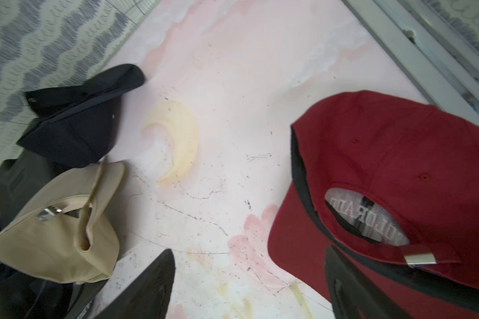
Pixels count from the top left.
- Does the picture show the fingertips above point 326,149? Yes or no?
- no
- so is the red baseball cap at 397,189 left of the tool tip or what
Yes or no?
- no
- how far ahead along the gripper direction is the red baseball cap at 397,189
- 9.2 cm
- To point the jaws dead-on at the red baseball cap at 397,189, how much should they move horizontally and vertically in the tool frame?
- 15.7 cm to the right and 2.6 cm down
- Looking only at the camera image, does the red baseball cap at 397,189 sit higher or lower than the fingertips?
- higher
